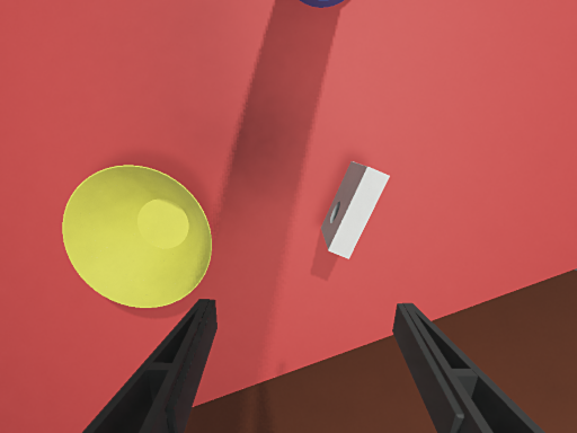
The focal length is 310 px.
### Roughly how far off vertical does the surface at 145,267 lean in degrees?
35

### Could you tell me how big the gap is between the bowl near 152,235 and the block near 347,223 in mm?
119

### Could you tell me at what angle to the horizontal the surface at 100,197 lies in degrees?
56

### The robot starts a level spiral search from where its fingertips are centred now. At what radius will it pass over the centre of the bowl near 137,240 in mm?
170

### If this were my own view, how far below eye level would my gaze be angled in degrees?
76

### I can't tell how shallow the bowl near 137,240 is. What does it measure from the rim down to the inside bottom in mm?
65

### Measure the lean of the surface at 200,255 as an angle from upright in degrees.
34

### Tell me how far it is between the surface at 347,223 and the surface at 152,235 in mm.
245

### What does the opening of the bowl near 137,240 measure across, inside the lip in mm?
153

